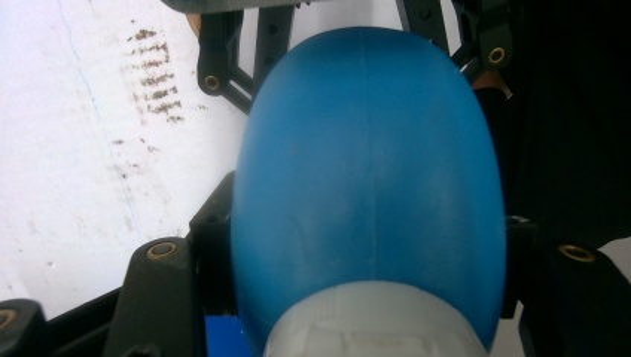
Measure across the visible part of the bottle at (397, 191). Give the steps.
Physical size ≈ 6.0 cm
Endpoints: (234, 191), (500, 191)
Apparent size = 500 - 234 = 266 px
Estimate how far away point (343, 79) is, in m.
0.071
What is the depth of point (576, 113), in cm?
33.9
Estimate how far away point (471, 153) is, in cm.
6.9
